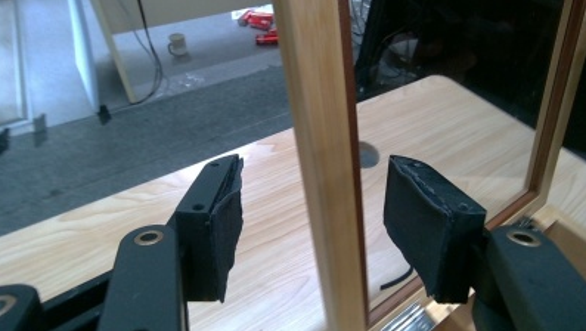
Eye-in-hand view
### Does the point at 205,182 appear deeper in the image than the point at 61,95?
No.

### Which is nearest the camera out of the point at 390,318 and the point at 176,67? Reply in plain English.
Between the point at 390,318 and the point at 176,67, the one closer to the camera is the point at 390,318.

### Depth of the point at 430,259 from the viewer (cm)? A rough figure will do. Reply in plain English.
The picture puts the point at 430,259 at a depth of 8 cm.

